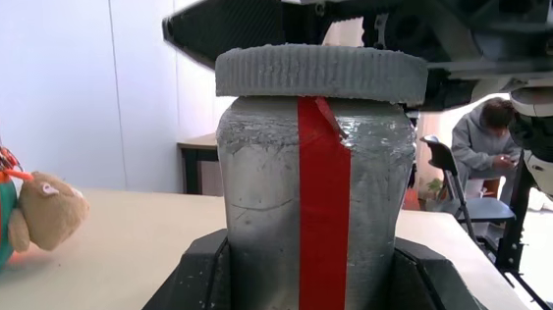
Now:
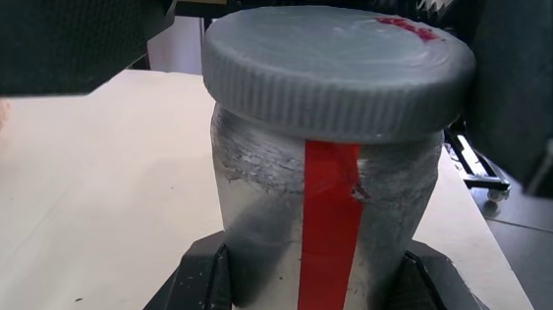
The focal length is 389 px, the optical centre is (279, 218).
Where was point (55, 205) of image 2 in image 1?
[111, 293]
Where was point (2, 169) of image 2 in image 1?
[70, 263]
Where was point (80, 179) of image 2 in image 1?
[137, 273]
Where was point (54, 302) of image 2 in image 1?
out of view
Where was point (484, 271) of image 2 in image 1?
out of view
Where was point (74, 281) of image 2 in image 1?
out of view
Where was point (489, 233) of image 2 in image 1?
out of view
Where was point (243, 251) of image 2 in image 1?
on the gripper
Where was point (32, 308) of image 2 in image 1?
out of view
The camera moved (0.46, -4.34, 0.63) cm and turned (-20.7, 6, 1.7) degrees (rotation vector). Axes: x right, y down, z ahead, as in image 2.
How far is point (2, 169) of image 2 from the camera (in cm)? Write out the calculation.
Same point in image 1: (70, 263)
Lens distortion: too large to triangulate
Depth ≈ 39.9 cm
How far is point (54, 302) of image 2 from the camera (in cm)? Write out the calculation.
Same point in image 1: out of view, so can't triangulate
Depth ≈ 27.1 cm
